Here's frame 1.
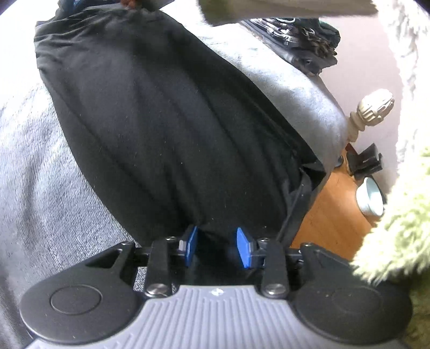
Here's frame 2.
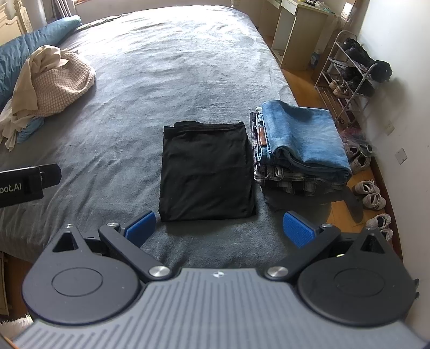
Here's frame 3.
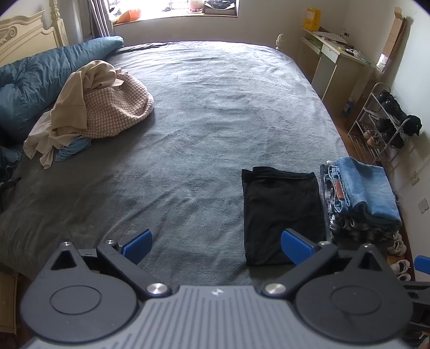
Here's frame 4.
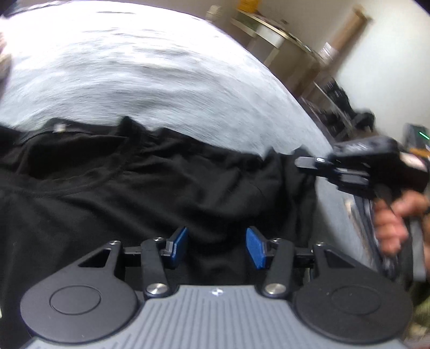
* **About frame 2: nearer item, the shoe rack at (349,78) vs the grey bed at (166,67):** the grey bed
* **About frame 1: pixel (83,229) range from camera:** 10.9 centimetres
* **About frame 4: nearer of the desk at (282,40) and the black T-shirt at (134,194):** the black T-shirt
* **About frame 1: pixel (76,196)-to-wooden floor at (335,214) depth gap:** 93.3 centimetres
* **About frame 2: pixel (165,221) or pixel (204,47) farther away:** pixel (204,47)
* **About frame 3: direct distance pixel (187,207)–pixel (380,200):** 53.3 centimetres
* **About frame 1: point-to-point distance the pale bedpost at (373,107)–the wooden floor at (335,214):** 83.3 centimetres
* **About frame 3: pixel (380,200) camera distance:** 40.2 centimetres
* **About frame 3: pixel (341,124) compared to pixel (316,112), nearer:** pixel (316,112)
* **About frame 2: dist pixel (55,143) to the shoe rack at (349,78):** 158.1 centimetres
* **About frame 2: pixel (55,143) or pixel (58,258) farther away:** pixel (55,143)
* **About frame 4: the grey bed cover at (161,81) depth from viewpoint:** 31.0 centimetres
